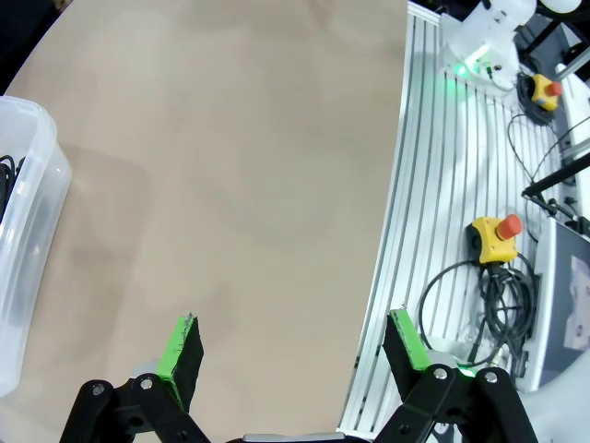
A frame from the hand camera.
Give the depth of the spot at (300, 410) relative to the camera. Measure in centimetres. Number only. 32.5
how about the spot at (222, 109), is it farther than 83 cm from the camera no
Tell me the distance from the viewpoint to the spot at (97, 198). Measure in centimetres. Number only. 34.1
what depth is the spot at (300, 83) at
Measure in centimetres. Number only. 42.2
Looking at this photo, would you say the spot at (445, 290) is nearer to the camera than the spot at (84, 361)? no
